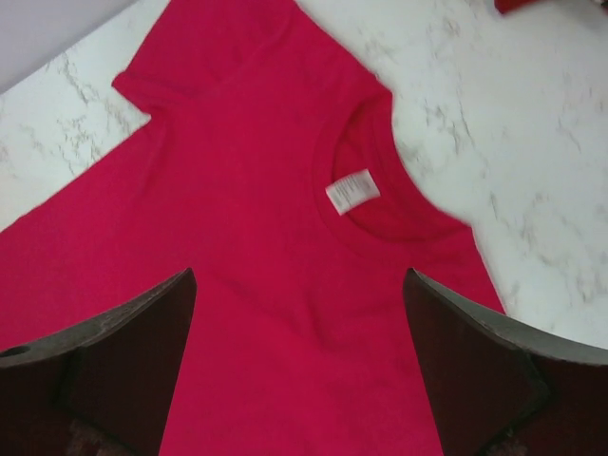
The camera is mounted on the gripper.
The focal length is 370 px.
1. What forward distance along the gripper's axis separates the fingertips from the fabric at (300, 366)?
1.4 in.
